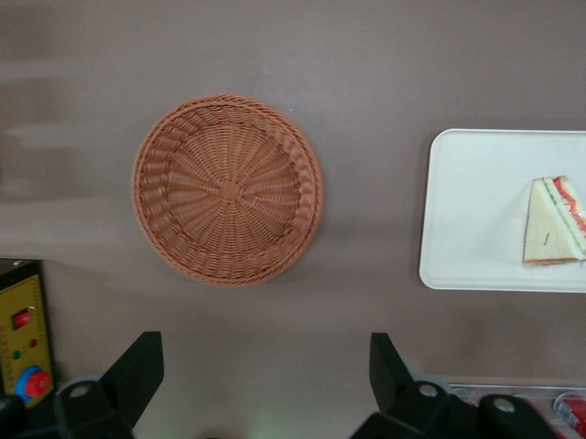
The tray located at (468, 229) is less than 24 centimeters from camera, true?
no
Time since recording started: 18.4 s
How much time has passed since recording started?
18.4 seconds have passed since recording started.
Find the depth of the sandwich located at (555, 223).
56.5 centimeters
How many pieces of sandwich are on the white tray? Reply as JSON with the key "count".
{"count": 1}
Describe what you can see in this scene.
A round wicker basket sits on a grey surface, with a white tray holding a sandwich wedge to its right. A yellow and black control box is at the lower left, and dark gripper fingers reach in from the bottom edge.
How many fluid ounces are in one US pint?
16 US fluid ounces
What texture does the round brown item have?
It has a woven wicker texture with strands spreading out from the center.
